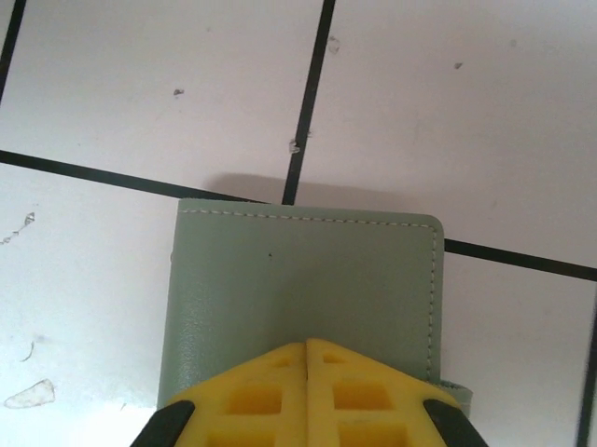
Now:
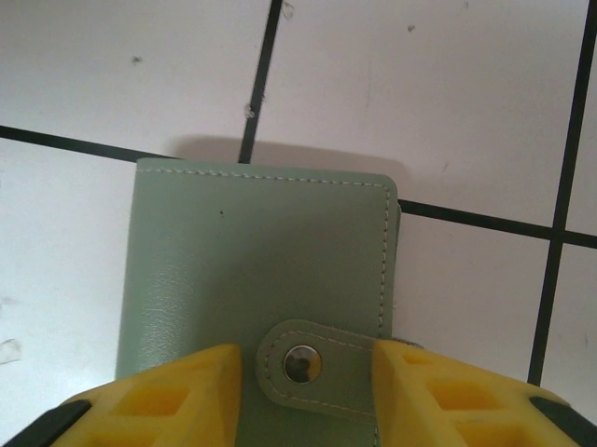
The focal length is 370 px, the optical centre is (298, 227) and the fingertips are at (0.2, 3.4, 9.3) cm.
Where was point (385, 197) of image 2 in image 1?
[432, 238]
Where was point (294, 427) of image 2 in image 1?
out of view
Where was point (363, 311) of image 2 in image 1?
[411, 352]
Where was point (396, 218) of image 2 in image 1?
[442, 258]
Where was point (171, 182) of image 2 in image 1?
[216, 223]
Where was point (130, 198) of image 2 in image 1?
[171, 236]
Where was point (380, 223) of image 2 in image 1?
[426, 263]
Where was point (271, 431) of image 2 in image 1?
out of view
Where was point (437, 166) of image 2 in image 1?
[484, 204]
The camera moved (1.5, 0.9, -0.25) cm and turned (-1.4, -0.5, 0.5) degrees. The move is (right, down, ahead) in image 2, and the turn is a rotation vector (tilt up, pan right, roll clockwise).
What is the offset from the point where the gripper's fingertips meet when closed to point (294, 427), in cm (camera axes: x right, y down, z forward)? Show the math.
In image 1: out of view, so can't triangulate
Estimated depth ≈ 9.4 cm
Right of the camera = (x − centre x) × depth / focal length = (294 − 298) × 9.4 / 370 = -0.1 cm
Down from the camera = (y − centre y) × depth / focal length = (427 − 227) × 9.4 / 370 = 5.1 cm
From the fingertips = (right, down, depth) − fingertips = (-0.1, 5.1, 9.4) − (0.2, 3.4, 9.3) = (-0.3, 1.7, 0.1) cm
Is that point where the fingertips would close? maybe
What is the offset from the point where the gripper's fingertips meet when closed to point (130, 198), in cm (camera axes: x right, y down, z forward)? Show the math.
In image 1: (171, 236)
Lens distortion: small
Without the rotation = (171, 236) rotated by (1.4, 0.5, -0.5) degrees = (175, 228)
Shift in x = 175 − 130 = 45 px
Pixels from centre = 175 − 298 = -123 px
Depth = (focal length × move right − pixels from centre × move ahead) / shift = (370 × 1.5 − (-123) × (-0.25)) / 45 = (555 − 30.75) / 45 = 524.25 / 45 = 11.7 cm
Right of the camera = (x − centre x) × depth / focal length = (130 − 298) × 11.7 / 370 = -5.3 cm
Down from the camera = (y − centre y) × depth / focal length = (198 − 227) × 11.7 / 370 = -0.9 cm
From the fingertips = (right, down, depth) − fingertips = (-5.3, -0.9, 11.7) − (0.2, 3.4, 9.3) = (-5.5, -4.3, 2.4) cm
Is that point where the fingertips would close? no
